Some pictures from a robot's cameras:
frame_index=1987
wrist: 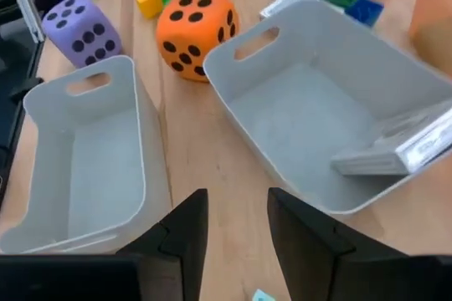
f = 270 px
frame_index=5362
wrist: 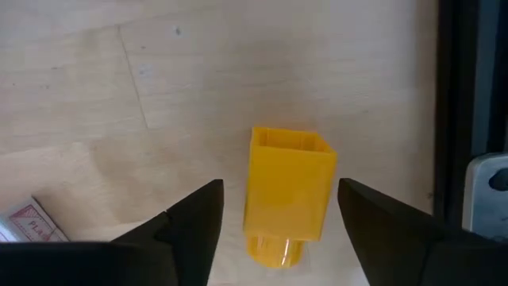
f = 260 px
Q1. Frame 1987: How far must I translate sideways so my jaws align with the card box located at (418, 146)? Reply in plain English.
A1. About 122 mm right, I think.

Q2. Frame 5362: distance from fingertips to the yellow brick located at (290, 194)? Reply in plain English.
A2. Around 19 mm, I'd say.

